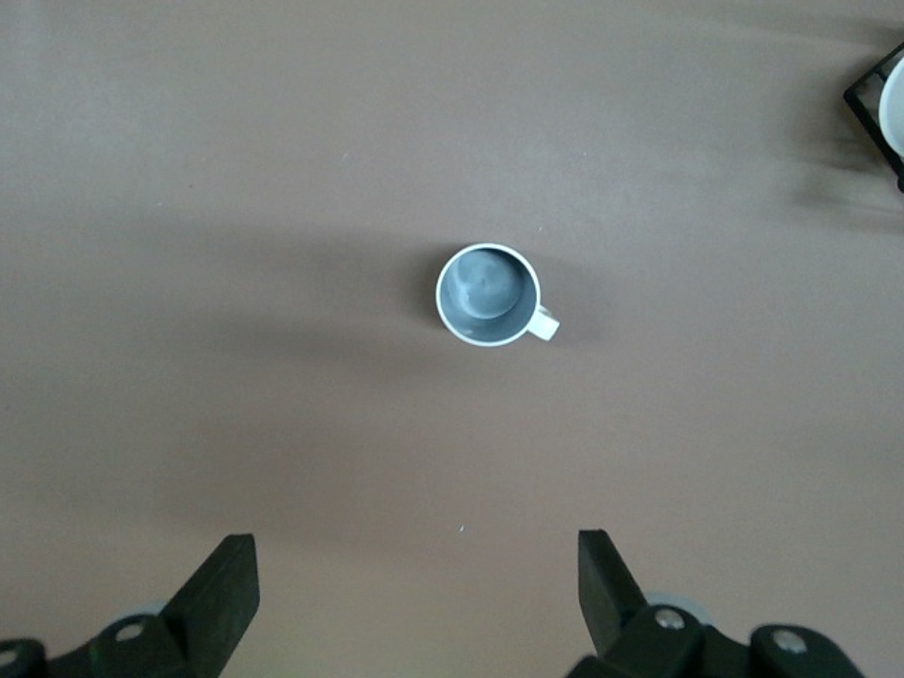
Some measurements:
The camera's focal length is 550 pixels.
<question>If I wanted my jaws lined up with the handle, how far would I slide sideways? Use a full sentence.</question>
<answer>I need to move sideways to line up with the handle, and the move is 0.090 m to the right.</answer>
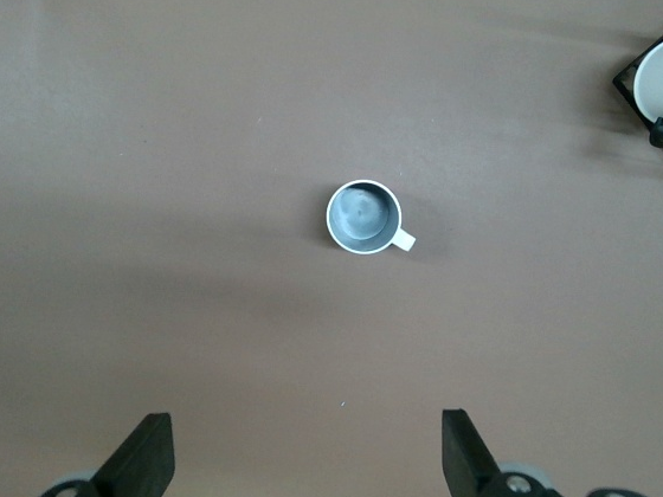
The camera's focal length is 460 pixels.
<question>If I wanted my jaws lined up with the cup at [364, 213], how far would I slide sideways? Use a full sentence.</question>
<answer>I need to move sideways to line up with the cup at [364, 213], and the move is 0.047 m to the right.</answer>
